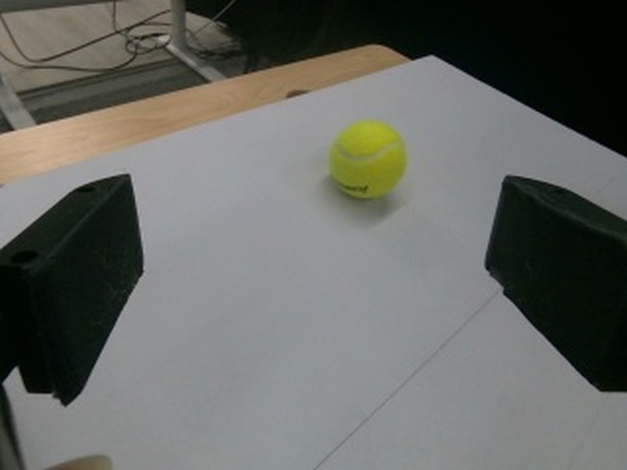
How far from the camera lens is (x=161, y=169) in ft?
1.193

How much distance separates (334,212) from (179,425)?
20.7cm

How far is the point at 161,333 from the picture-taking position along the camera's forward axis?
25.6cm

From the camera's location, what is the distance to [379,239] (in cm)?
35.0

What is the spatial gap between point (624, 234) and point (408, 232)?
0.295 m

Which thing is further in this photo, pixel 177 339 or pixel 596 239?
pixel 177 339

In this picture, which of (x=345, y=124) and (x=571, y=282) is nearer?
(x=571, y=282)

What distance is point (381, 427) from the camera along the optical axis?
242 mm

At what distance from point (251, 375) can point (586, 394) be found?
22.0 cm

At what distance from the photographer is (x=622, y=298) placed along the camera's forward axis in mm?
70

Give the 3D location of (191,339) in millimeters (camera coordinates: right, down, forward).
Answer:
(-76, 65, 257)

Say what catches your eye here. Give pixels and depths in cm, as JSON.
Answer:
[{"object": "ball", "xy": [369, 157], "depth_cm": 34.1}]

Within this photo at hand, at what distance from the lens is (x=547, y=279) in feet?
0.280

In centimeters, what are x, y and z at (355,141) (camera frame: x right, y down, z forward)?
(3.3, -7.5, 34.4)

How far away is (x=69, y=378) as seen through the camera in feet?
0.231

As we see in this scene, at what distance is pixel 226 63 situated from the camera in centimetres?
197.1

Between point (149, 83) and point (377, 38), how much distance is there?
942 mm
